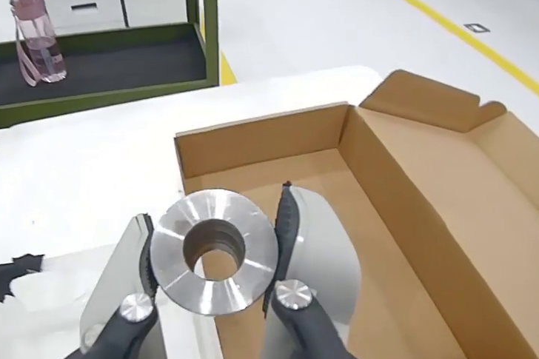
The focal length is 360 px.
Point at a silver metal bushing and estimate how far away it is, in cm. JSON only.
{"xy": [181, 235], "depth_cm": 11.4}
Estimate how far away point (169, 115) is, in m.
0.515
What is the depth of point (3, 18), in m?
2.026
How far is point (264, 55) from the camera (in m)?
1.693
